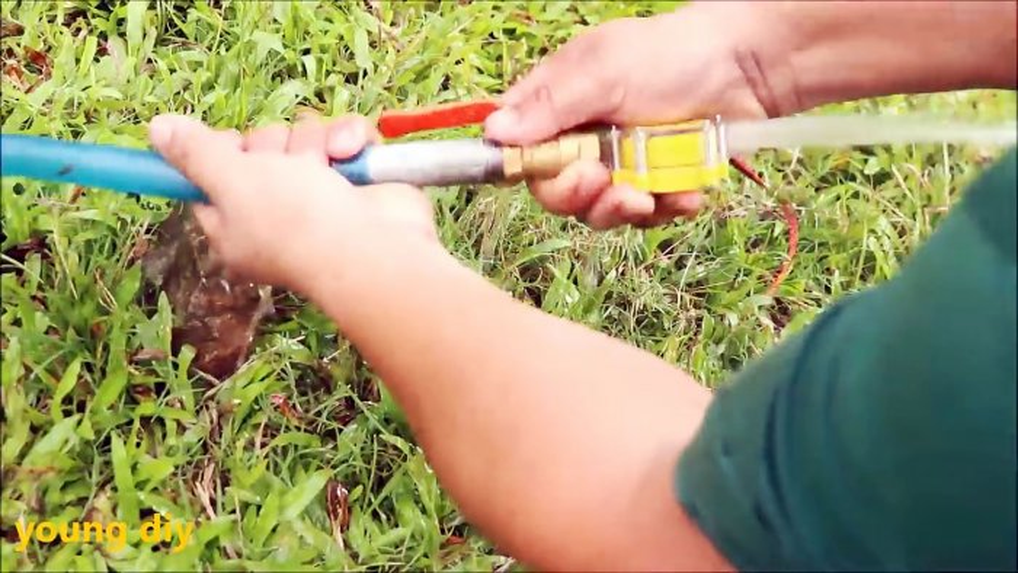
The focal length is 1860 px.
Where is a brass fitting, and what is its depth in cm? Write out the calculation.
Pixel: (548, 156)
Edges: (503, 169), (599, 144)
Apparent size = √((599 - 503)² + (169 - 144)²) = 99 px
Physical size ≈ 5.2 cm
Depth = focal length · physical size / apparent size = 1860 · 5.2 / 99 = 97.7 cm
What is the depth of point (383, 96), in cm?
122.9
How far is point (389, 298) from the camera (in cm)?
90.0
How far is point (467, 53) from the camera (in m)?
1.280
